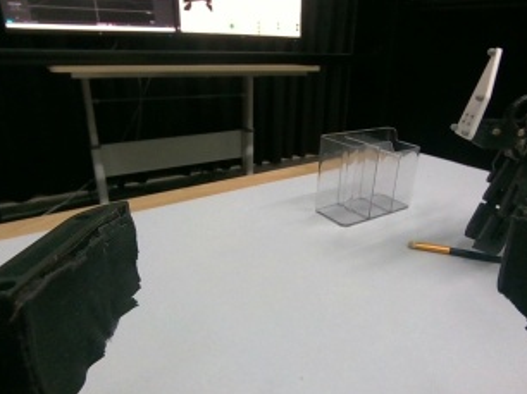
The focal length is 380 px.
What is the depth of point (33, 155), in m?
1.892
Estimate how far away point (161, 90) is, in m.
1.983
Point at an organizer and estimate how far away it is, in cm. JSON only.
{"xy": [365, 176], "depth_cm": 44.5}
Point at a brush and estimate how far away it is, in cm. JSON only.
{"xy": [441, 248], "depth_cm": 40.7}
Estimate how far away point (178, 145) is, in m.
1.859
